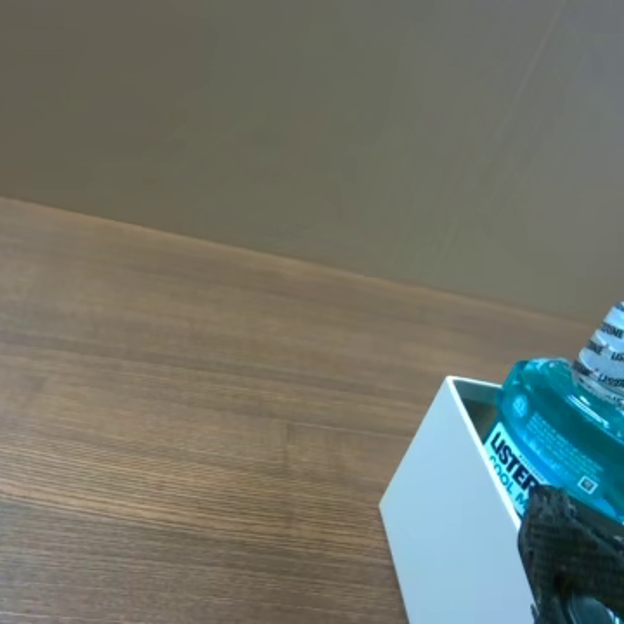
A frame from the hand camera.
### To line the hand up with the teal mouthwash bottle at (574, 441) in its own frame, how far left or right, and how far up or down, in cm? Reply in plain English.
To center the teal mouthwash bottle at (574, 441) on the tool axis, the gripper moves 13.4 centimetres to the right and 7.7 centimetres down.

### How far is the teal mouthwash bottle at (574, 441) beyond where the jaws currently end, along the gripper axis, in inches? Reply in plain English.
Along the tool axis, the teal mouthwash bottle at (574, 441) sits beyond the tool tip by 4.5 inches.

